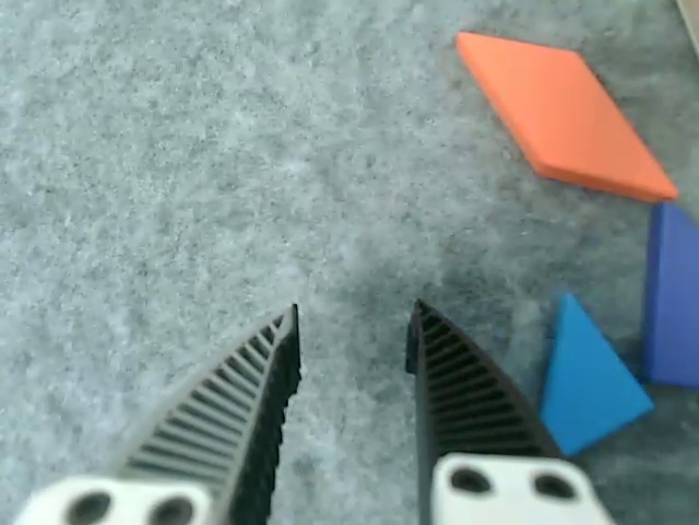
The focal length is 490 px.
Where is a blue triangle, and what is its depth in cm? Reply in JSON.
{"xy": [593, 396], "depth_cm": 12.6}
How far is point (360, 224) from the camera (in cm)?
15.5
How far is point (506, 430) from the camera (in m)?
0.087
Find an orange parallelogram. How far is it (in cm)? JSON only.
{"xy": [564, 120], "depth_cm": 13.5}
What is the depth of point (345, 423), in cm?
14.6
